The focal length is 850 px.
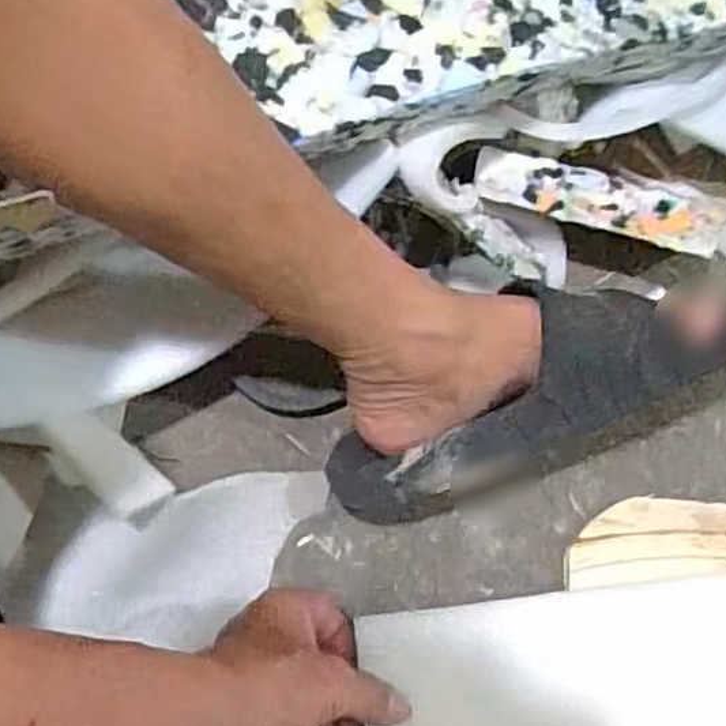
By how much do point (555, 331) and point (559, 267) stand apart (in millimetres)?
146

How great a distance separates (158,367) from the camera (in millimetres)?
506

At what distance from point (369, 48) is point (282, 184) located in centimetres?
12.6

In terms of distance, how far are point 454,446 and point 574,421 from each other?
0.07 m

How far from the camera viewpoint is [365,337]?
17.74 inches

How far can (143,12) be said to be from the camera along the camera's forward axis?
0.30 meters

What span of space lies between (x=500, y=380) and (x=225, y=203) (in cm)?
20.4

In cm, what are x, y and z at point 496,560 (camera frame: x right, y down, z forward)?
(8.4, 12.5, 54.0)

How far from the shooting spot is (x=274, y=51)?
43.8cm

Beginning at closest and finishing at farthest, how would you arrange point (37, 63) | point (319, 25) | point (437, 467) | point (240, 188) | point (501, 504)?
point (37, 63) < point (240, 188) < point (319, 25) < point (437, 467) < point (501, 504)

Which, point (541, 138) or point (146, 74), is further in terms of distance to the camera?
point (541, 138)

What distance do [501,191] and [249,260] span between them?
230mm

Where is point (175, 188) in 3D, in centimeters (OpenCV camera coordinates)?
(-7.5, -7.0, 34.3)

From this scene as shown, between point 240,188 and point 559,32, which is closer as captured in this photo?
point 240,188

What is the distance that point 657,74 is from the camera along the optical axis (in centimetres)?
56.5

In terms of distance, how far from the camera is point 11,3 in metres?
0.27

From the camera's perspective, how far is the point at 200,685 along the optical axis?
349 mm

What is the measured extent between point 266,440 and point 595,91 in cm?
32.4

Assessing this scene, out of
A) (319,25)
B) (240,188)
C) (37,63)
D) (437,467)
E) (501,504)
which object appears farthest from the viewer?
(501,504)

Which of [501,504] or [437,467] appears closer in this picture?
[437,467]

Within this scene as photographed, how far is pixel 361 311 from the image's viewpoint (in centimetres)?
43.2

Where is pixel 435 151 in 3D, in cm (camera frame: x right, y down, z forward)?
(4.1, -11.9, 48.0)

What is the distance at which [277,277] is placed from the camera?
1.307ft
